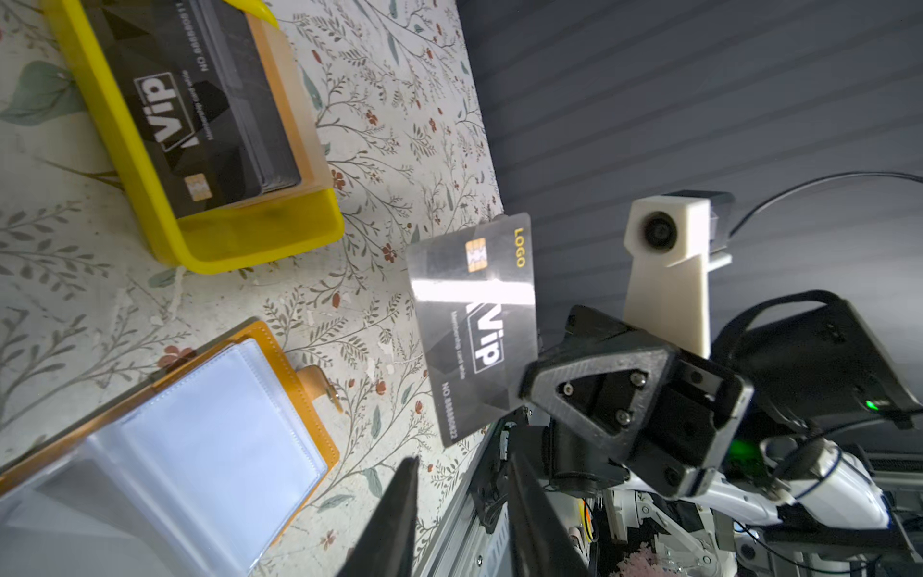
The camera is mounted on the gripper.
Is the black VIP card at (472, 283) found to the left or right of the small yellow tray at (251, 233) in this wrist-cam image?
right
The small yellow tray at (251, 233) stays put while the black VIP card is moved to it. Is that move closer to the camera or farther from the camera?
farther
